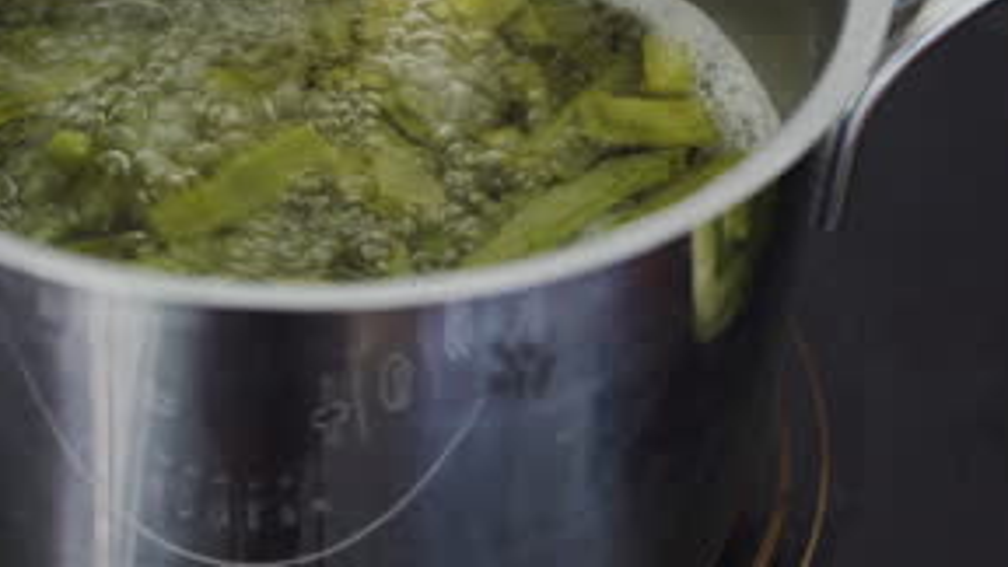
how far between the surface at column 656, row 152 and the chopped cactus piece near column 575, row 204
=> 0.026 m
Tell me the distance from the camera to the surface at column 453, row 155.
[A] 0.172 m [B] 0.315 m [C] 1.051 m [D] 0.575 m
=> D
What's the depth to the chopped cactus piece near column 575, row 204?
[A] 0.295 m [B] 1.058 m [C] 0.559 m
=> C
Taking 1 m as the threshold, is the surface at column 988, row 92 beyond it from the camera?
[A] Yes [B] No
=> B
Tell me the distance from the viewpoint to the surface at column 656, row 152.
[A] 0.576 m [B] 2.729 m [C] 1.254 m [D] 0.265 m
=> A
